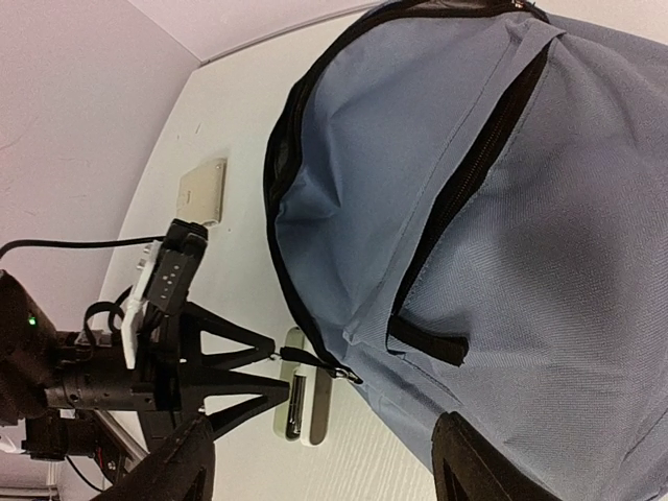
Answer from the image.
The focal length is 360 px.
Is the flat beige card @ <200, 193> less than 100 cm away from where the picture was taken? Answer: Yes.
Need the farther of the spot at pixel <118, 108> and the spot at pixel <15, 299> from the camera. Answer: The spot at pixel <118, 108>.
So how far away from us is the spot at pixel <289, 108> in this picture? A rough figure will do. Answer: 30 cm.
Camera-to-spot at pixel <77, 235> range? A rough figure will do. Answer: 58 cm.
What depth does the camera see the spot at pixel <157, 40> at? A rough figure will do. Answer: 65 cm.
